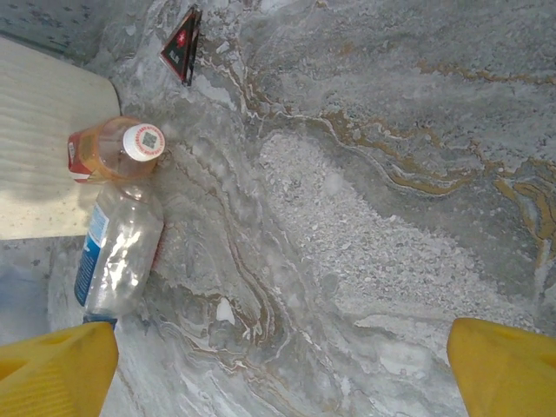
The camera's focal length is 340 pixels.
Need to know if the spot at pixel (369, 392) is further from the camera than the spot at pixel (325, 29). no
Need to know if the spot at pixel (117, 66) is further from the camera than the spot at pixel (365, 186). yes
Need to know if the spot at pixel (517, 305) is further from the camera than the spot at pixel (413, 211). no
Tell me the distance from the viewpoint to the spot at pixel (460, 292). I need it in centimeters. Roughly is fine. around 14 cm
